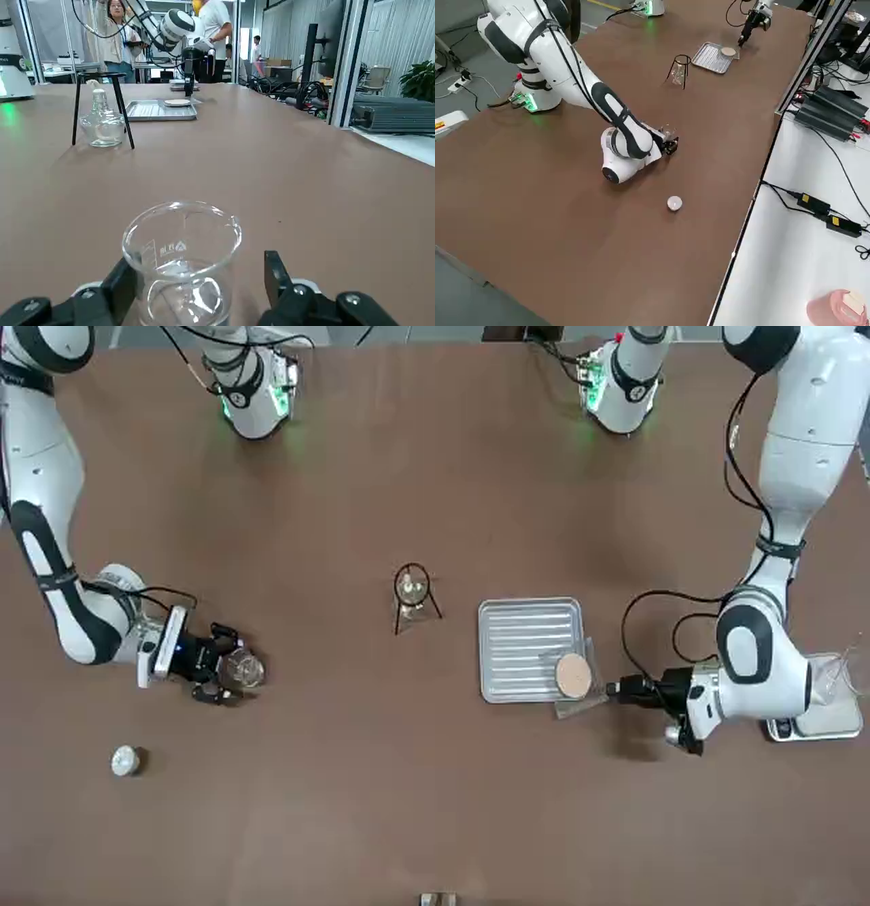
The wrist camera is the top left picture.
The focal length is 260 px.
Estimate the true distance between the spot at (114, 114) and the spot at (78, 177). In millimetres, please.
166 mm.
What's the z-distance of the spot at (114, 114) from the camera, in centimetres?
48 cm.
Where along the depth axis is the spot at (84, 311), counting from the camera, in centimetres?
9 cm.
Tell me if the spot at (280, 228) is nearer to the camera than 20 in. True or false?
True.
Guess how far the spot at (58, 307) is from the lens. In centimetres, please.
10 cm.
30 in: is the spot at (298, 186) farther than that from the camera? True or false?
False.
